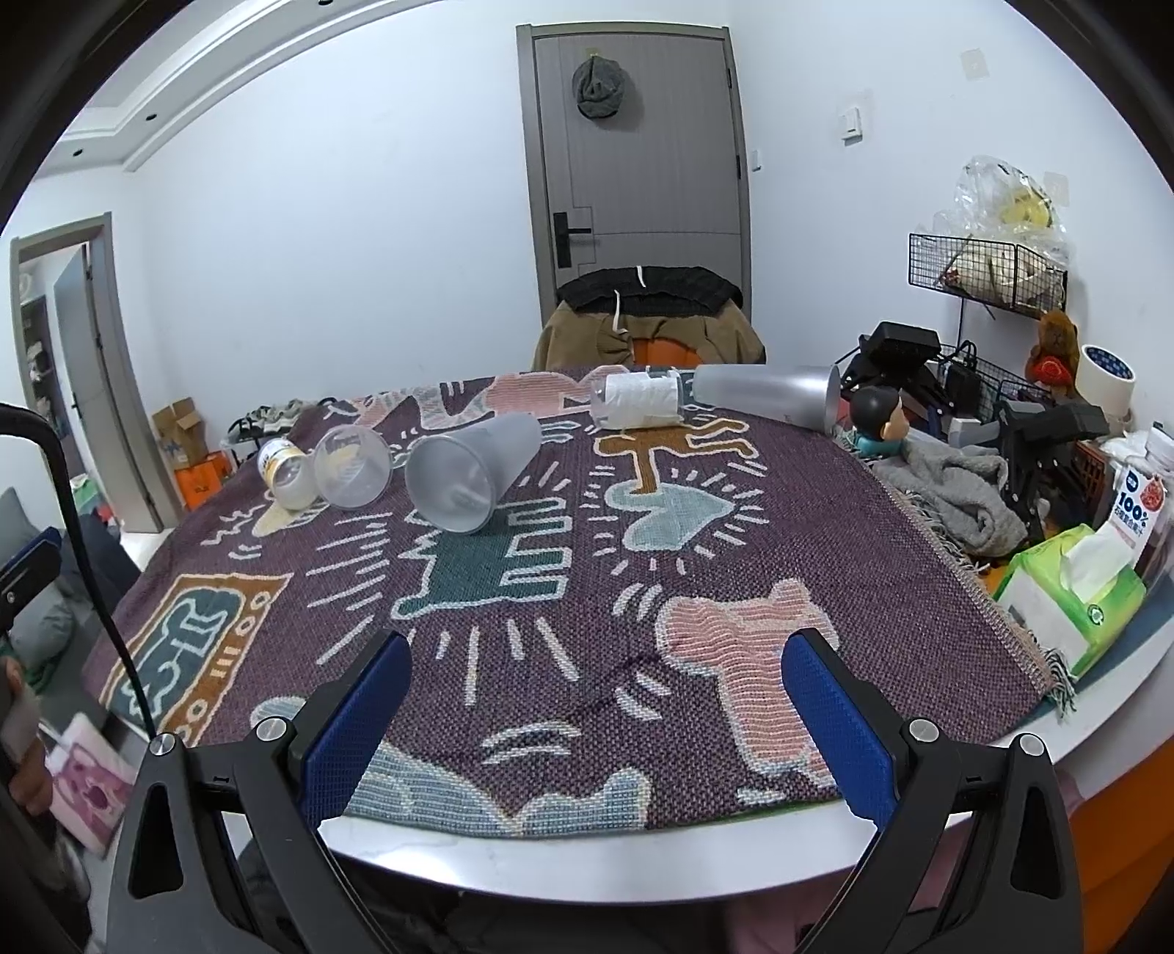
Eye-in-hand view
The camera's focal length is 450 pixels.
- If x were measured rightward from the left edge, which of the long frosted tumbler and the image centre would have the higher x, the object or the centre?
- the object
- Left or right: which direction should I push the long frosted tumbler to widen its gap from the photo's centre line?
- right
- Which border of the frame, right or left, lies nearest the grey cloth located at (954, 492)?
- right
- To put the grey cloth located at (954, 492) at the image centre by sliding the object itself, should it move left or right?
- left
